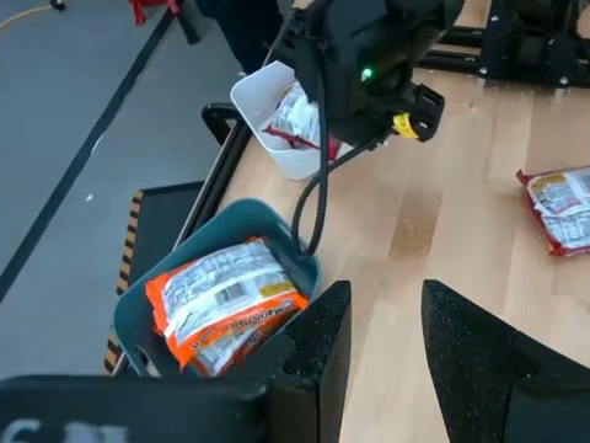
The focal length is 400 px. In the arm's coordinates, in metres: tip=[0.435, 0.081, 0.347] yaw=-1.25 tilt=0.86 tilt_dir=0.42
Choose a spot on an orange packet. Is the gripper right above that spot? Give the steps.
Orange packet: at (228, 295)
Going straight down, the gripper lands at: (396, 406)
Gap right in the image ≈ -0.158 m
Gap up in the image ≈ 0.093 m
Image right, in the arm's axes = (cos(yaw), sin(yaw)) = (cos(-1.25), sin(-1.25)) = (0.315, -0.949)
Image up, in the arm's axes = (-sin(yaw), cos(yaw)) = (0.949, 0.315)
Move = gap right × image right + gap up × image up = -0.158 × (0.315, -0.949) + 0.093 × (0.949, 0.315) = (0.038, 0.179) m
Target = tip + move = (0.435, 0.081) + (0.038, 0.179) = (0.473, 0.260) m
Distance to move = √(0.038² + 0.179²) = 0.183 m
Lined up (within 0.02 m)? 0.183 ≥ 0.02, so no
